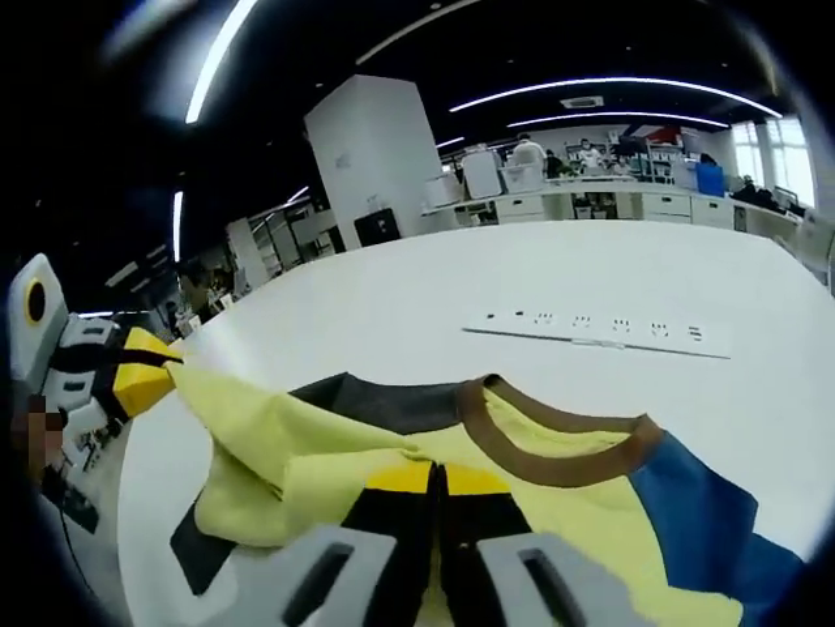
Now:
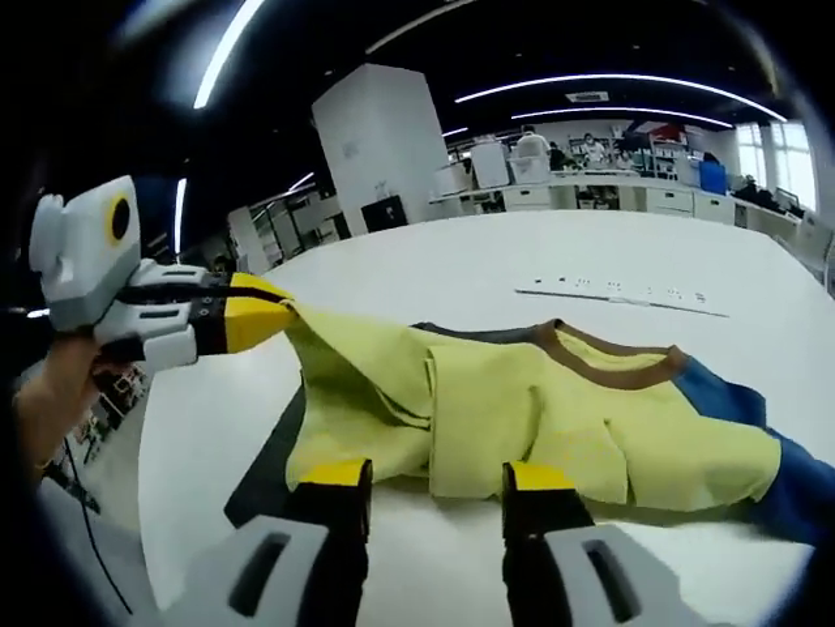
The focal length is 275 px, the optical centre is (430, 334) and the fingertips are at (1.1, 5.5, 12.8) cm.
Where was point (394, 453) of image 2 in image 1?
[276, 526]
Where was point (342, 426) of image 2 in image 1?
[236, 491]
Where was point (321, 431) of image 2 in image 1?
[221, 488]
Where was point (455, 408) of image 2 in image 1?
[308, 513]
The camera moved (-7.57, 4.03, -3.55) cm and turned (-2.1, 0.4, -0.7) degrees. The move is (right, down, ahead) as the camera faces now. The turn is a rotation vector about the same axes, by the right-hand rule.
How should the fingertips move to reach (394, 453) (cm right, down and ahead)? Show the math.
In image 1: (276, 526)
Lens distortion: too large to triangulate
Estimated depth ≈ 14.8 cm
Right of the camera ≈ -2.1 cm
Down from the camera ≈ 6.9 cm
From the fingertips = (right, down, depth) - fingertips = (-2.1, 6.9, 14.8) - (1.1, 5.5, 12.8) = (-3.2, 1.4, 2.0) cm
If I closed now, would that point be between the fingertips? no
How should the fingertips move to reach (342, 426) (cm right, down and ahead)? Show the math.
In image 1: (236, 491)
Lens distortion: too large to triangulate
Estimated depth ≈ 16.8 cm
Right of the camera ≈ -5.8 cm
Down from the camera ≈ 6.1 cm
From the fingertips = (right, down, depth) - fingertips = (-5.8, 6.1, 16.8) - (1.1, 5.5, 12.8) = (-6.9, 0.6, 4.0) cm
If I closed now, would that point be between the fingertips? no
